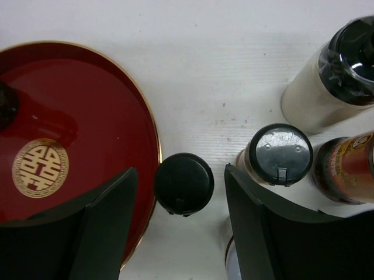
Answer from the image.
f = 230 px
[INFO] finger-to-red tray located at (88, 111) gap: 7.2 inches.
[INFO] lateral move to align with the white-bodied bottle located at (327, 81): 4.2 inches right.
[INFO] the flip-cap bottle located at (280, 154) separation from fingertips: 2.6 inches.
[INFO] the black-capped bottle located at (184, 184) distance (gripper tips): 0.3 inches.
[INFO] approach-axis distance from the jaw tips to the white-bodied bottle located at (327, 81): 2.3 inches.
